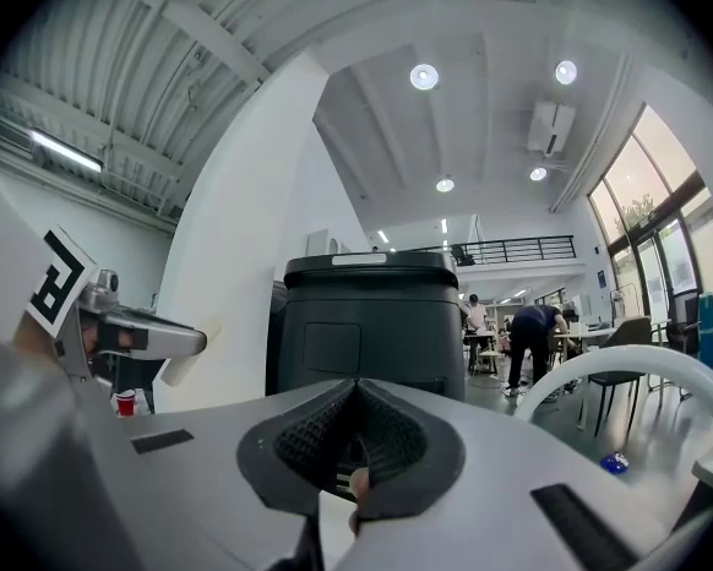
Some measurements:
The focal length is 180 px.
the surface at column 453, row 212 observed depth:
6.04m.
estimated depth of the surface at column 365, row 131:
4.34m.
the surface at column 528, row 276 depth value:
4.60m.
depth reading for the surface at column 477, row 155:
4.20m.
